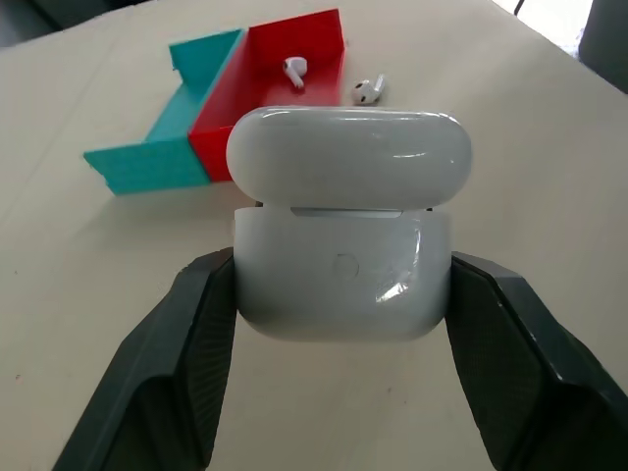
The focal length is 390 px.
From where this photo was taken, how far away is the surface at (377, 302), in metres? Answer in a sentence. The depth of the surface at (377, 302) is 0.086 m.
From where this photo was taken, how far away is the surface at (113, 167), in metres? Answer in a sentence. The depth of the surface at (113, 167) is 0.268 m.
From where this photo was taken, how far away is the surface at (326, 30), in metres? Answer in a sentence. The depth of the surface at (326, 30) is 0.343 m.
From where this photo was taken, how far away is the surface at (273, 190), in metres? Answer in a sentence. The depth of the surface at (273, 190) is 0.082 m.
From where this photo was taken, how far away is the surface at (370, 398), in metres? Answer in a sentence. The depth of the surface at (370, 398) is 0.112 m.
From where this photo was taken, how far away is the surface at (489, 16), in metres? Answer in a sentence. The depth of the surface at (489, 16) is 0.332 m.
